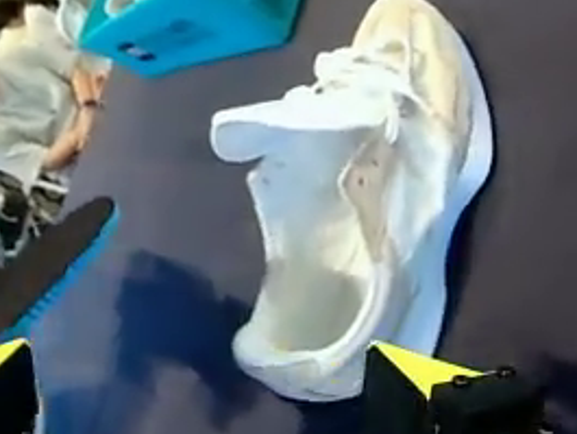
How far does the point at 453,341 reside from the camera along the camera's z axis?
0.277 meters

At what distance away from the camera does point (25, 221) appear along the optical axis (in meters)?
2.368

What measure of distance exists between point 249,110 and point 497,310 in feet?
0.630

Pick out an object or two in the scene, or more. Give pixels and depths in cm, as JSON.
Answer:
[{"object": "insole", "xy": [35, 267], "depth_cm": 18.4}, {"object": "shoe", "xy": [371, 193], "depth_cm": 23.4}]

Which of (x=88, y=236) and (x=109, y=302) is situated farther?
(x=109, y=302)

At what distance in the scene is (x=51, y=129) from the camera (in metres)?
1.419

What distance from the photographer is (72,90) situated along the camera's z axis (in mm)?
1471

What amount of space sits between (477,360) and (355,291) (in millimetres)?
92

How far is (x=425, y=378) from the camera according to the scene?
0.095 m

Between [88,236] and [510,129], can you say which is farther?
[510,129]

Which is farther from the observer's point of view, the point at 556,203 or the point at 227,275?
the point at 227,275

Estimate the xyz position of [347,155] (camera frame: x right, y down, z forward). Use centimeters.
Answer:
(3.5, -3.5, 26.7)

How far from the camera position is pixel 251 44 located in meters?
0.503

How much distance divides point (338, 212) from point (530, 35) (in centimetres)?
19.2

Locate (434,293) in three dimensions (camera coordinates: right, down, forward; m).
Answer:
(0.093, 0.048, 0.277)

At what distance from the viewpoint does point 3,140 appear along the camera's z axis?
1322 mm

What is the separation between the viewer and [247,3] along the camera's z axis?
1.414 ft

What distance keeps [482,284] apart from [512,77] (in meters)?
0.143
